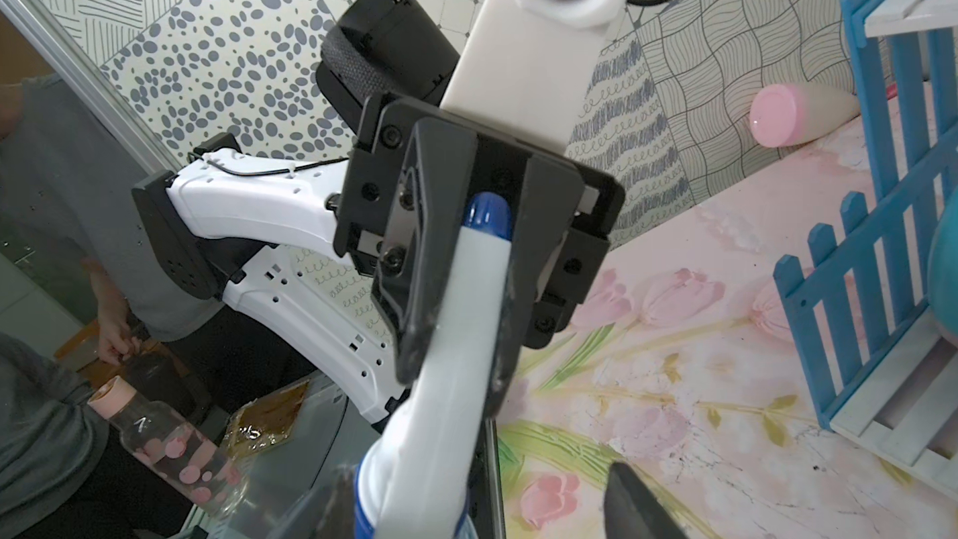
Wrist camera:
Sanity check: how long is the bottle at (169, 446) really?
26.9 cm
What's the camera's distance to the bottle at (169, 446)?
68.0 cm
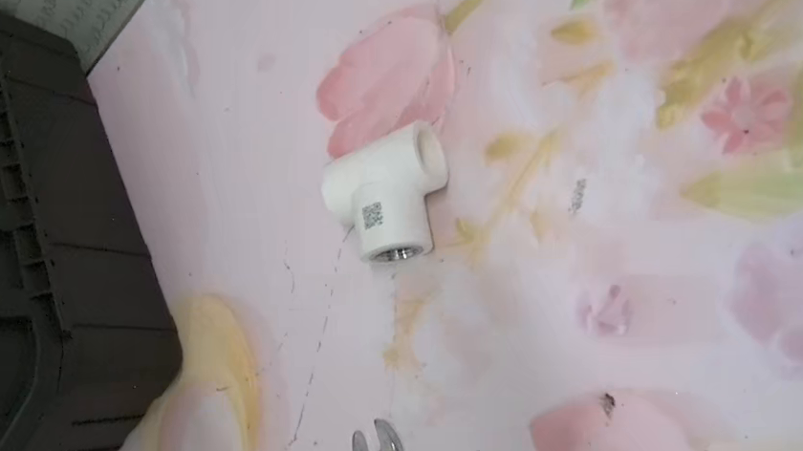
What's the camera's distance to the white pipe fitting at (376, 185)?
32.2 cm
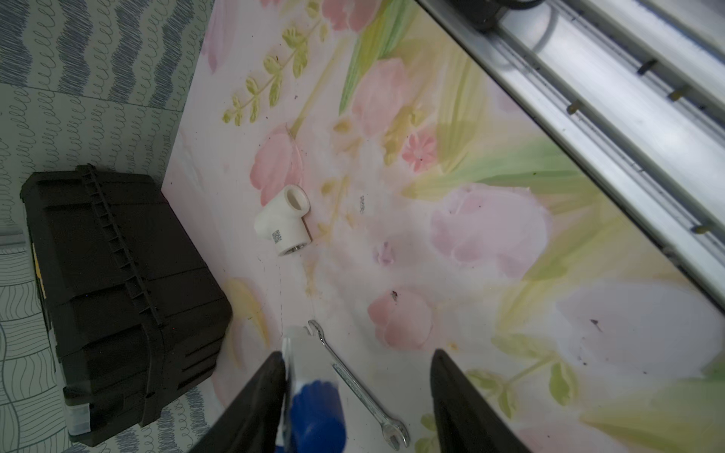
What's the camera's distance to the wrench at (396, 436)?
24.7 cm
